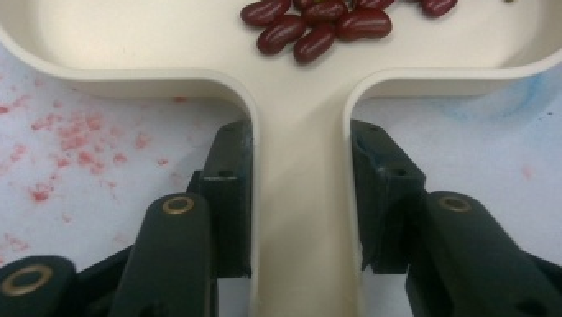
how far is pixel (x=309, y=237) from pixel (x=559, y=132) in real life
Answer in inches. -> 3
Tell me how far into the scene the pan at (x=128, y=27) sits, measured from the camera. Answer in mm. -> 113
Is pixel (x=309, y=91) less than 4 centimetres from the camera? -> No.
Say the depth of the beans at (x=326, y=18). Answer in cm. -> 11
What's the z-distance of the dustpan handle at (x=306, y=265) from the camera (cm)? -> 10
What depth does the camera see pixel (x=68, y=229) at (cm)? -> 10
